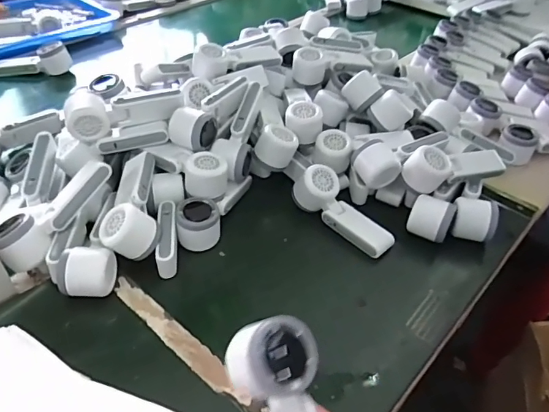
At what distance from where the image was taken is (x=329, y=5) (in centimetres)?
135.0

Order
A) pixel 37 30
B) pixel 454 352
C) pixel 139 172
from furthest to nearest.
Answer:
1. pixel 454 352
2. pixel 37 30
3. pixel 139 172

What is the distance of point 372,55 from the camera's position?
99.2 cm

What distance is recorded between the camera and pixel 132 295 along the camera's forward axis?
57.2 cm

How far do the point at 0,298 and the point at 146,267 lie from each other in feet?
0.554

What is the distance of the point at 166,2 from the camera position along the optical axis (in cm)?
135.0

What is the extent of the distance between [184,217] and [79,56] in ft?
2.570

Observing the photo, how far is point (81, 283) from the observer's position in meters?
0.534

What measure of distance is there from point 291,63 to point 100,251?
1.564 feet

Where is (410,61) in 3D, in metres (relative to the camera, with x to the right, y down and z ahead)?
(0.309, -0.328, 1.041)

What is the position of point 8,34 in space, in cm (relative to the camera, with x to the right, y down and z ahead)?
(-63.7, -41.2, 110.1)

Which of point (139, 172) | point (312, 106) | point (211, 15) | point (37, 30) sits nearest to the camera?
point (139, 172)

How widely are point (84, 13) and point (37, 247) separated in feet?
3.123

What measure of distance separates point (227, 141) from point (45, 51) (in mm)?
570

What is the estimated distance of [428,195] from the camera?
0.677 m

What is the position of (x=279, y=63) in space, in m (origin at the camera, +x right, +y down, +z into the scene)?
(0.008, -0.259, 0.835)

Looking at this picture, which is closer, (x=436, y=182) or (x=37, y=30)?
(x=436, y=182)

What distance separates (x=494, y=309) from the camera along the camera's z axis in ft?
4.010

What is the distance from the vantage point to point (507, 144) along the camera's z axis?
0.793 meters

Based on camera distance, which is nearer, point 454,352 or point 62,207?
point 62,207

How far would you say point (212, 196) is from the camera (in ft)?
2.085

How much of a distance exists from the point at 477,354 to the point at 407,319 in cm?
92.8

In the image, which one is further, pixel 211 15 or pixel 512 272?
pixel 211 15
